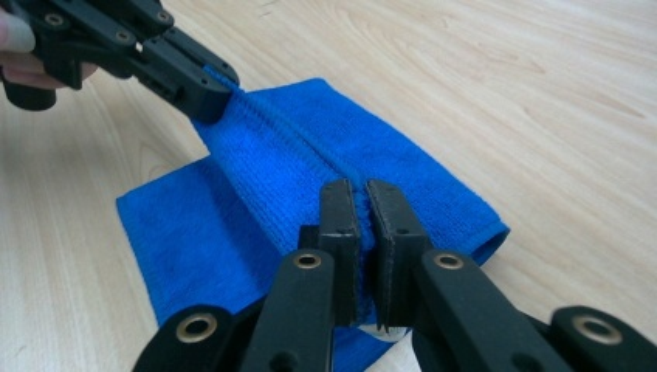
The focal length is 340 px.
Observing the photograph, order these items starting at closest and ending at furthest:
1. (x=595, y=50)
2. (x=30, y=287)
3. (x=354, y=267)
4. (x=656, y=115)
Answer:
(x=354, y=267) < (x=30, y=287) < (x=656, y=115) < (x=595, y=50)

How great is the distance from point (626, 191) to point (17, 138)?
42.2 cm

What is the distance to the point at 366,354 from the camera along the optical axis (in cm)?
14.4

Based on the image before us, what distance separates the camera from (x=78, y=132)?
0.260m

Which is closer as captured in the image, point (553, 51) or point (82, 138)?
point (82, 138)

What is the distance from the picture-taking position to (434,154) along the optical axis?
0.723 ft

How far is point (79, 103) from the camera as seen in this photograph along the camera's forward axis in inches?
11.17

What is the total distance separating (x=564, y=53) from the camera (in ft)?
0.918

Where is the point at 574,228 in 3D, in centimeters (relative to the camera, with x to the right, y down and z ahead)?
(13.4, 2.3, 18.1)

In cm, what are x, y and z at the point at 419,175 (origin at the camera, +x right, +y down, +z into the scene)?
(4.3, -0.5, 15.8)

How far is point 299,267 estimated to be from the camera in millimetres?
67

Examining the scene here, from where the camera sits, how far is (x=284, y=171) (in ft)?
0.404

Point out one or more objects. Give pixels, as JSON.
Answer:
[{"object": "hem", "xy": [357, 203]}]

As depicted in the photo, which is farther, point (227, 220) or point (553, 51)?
point (553, 51)

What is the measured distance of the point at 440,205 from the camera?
0.140 m

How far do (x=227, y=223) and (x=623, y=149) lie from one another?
0.816 ft

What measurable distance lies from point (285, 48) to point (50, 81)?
7.34 inches

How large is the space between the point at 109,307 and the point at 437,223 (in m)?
0.167
